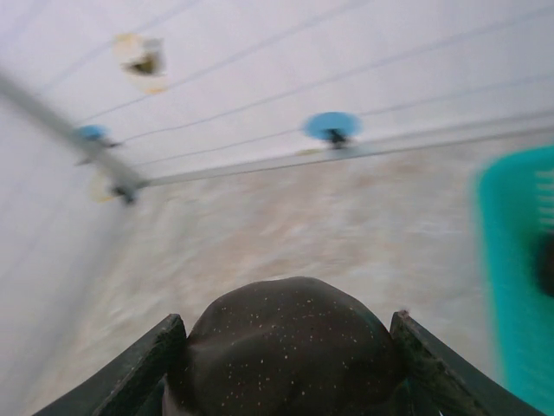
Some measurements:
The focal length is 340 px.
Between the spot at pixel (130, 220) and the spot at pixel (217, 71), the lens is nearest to the spot at pixel (217, 71).
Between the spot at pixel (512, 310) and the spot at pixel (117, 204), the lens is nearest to the spot at pixel (512, 310).
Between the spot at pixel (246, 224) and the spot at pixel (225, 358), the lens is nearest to the spot at pixel (225, 358).
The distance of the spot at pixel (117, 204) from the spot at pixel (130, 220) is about 10.4 cm.
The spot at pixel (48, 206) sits 72.7 cm from the camera.
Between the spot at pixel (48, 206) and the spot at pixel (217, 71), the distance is 50.8 cm.
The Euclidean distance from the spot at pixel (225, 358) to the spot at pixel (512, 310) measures 22.0 cm.
